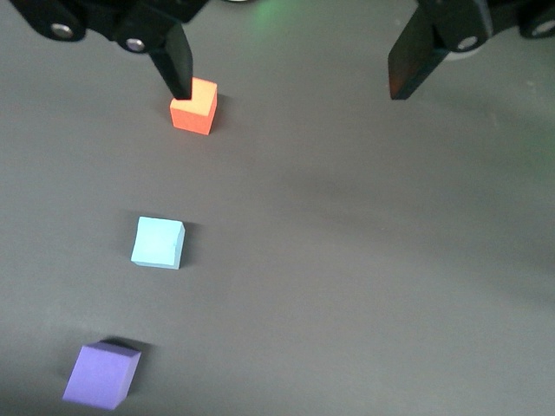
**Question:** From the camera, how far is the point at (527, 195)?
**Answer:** 65.0 cm

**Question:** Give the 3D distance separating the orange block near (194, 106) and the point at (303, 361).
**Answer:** 42.4 cm

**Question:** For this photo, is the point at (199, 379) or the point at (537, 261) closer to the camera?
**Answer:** the point at (199, 379)

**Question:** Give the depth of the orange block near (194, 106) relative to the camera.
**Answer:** 52.4 cm

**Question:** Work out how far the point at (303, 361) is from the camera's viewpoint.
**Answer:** 50.3 cm

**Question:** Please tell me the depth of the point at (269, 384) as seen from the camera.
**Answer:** 48.7 cm

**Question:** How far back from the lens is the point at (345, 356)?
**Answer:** 51.5 cm

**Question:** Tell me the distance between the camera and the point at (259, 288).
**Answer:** 52.2 cm

